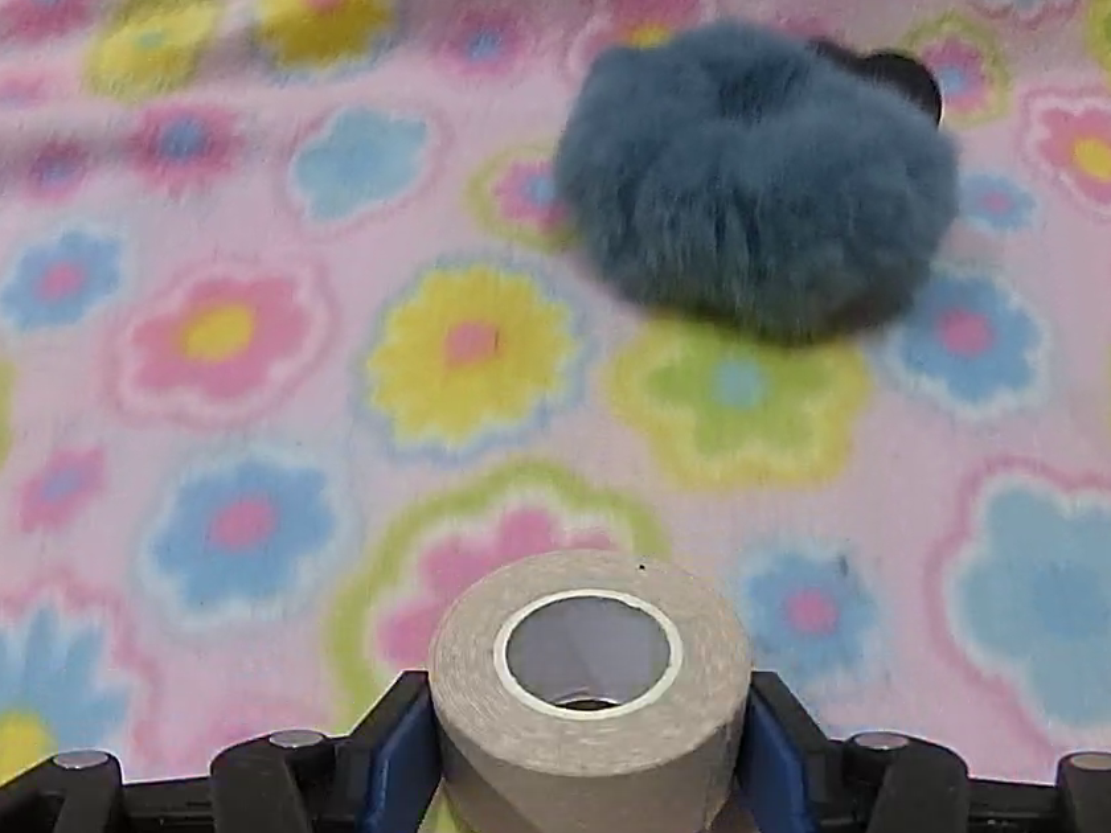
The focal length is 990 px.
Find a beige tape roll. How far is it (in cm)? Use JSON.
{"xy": [590, 680], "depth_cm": 14.7}
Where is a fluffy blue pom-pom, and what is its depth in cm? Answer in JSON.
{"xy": [737, 179], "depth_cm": 22.4}
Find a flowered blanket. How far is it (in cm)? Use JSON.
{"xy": [106, 321], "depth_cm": 24.8}
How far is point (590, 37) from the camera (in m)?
0.327
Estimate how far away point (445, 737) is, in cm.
13.3
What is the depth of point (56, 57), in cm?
30.1
